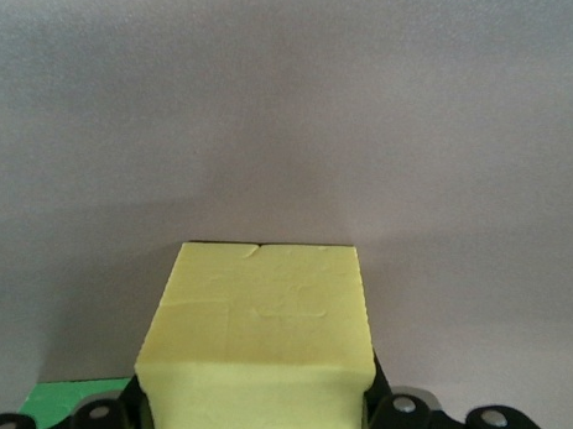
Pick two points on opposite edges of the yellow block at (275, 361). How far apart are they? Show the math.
Real size ≈ 5.9 cm
Endpoints: (137, 361), (373, 361)
Size in the image = 373 − 137 = 236 px
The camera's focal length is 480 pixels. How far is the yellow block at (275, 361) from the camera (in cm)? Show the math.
Distance from the camera = focal length × real size ÷ size in the image = 480 × 5.9 ÷ 236 = 12.0 cm
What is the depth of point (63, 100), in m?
0.15
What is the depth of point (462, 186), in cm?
16.2
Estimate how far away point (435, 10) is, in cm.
14.2
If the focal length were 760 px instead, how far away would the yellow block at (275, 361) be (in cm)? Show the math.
Distance from the camera = focal length × real size ÷ size in the image = 760 × 5.9 ÷ 236 = 19.0 cm
